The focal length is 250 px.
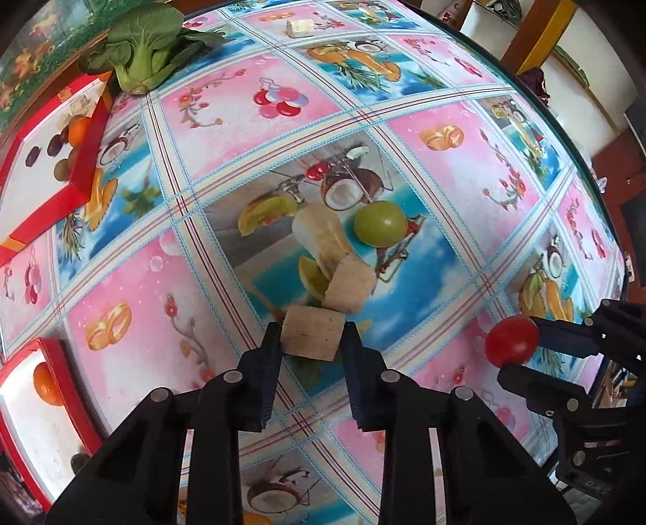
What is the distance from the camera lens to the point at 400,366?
0.124 m

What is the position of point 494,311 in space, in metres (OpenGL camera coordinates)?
(0.124, -0.031, -0.132)

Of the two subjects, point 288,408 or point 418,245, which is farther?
point 418,245

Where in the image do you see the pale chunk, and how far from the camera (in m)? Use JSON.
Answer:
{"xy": [313, 337], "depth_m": 0.103}

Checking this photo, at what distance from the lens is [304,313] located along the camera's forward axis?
10.8 centimetres

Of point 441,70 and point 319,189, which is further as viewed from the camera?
point 441,70

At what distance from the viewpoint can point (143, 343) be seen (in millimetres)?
121

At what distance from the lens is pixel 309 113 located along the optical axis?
0.161 meters

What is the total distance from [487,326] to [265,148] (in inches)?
7.45

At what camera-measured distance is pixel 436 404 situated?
0.206 ft

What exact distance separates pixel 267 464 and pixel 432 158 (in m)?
0.231

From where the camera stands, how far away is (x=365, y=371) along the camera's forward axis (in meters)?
0.081

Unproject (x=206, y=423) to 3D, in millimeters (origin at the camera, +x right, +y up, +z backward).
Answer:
(-29, -44, -54)

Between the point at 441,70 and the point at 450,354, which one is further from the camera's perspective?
the point at 441,70

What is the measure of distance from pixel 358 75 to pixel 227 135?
134mm

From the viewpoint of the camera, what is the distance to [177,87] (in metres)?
0.173

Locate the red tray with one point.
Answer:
(61,355)

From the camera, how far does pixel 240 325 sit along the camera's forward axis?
127 millimetres

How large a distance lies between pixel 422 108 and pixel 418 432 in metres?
0.228
